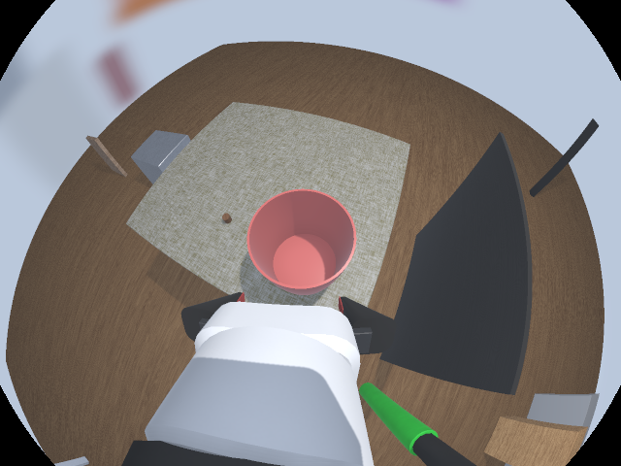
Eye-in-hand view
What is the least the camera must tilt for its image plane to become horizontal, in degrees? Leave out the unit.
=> 26
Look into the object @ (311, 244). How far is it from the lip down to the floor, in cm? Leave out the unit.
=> 18
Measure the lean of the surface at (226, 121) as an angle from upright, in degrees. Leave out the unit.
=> 90
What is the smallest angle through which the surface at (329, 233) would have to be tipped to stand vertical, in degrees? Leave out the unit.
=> 7
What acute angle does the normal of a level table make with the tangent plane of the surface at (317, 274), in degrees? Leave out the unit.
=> 90
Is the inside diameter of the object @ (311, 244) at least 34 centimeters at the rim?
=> nope
